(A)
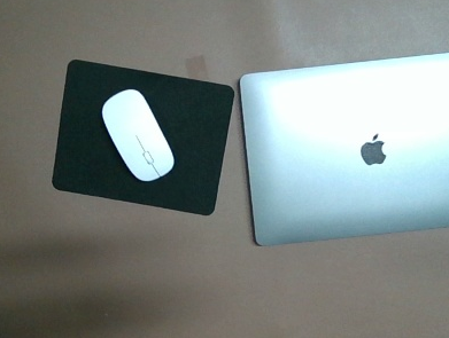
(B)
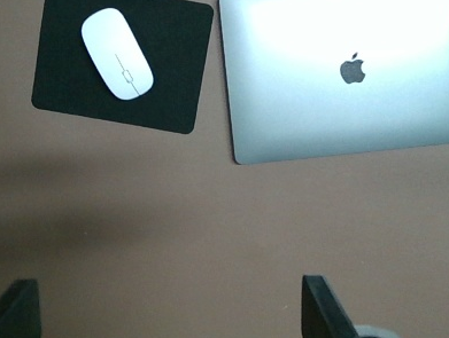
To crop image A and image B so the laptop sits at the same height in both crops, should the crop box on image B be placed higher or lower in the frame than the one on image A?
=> Higher.
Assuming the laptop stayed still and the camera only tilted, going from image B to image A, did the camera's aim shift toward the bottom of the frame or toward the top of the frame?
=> Toward the top of the frame.
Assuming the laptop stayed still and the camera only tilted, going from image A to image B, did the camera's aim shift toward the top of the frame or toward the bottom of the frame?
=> Toward the bottom of the frame.
